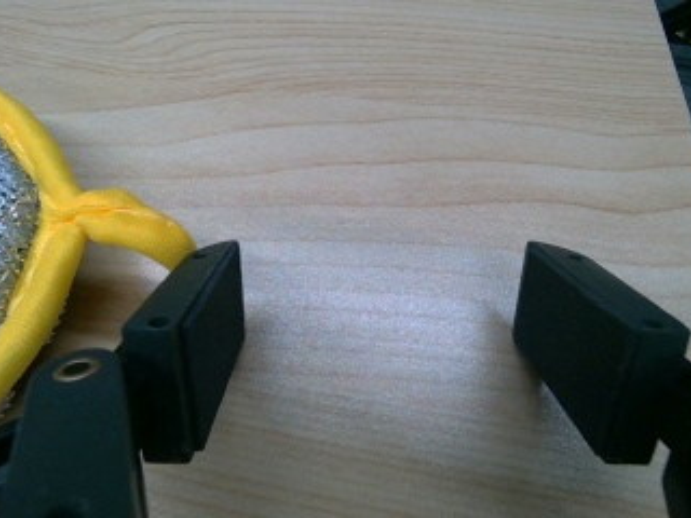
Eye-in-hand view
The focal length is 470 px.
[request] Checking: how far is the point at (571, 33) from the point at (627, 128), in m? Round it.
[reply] 0.04
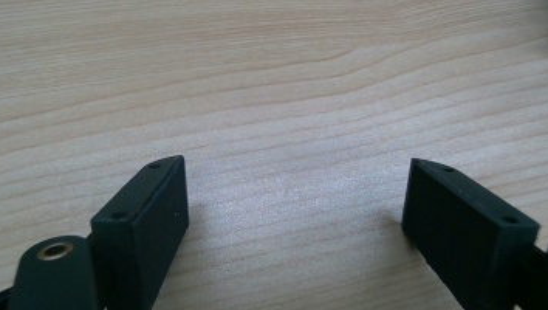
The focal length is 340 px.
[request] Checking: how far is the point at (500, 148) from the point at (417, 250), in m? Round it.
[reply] 0.05
